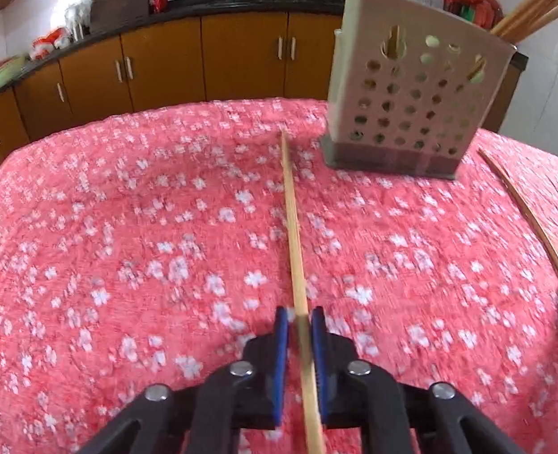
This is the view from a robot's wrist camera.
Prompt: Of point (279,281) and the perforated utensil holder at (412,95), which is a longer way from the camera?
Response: perforated utensil holder at (412,95)

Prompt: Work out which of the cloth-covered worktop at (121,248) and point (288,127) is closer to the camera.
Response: cloth-covered worktop at (121,248)

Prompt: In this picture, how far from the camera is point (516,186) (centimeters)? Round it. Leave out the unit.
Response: 23

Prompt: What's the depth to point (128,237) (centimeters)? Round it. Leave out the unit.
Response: 17

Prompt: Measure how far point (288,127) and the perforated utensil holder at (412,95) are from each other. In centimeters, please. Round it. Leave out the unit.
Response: 13

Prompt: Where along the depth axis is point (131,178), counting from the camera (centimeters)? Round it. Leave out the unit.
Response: 21

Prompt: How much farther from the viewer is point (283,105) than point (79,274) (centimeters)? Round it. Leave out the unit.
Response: 16

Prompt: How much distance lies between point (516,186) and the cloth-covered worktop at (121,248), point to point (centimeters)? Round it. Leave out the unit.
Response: 40

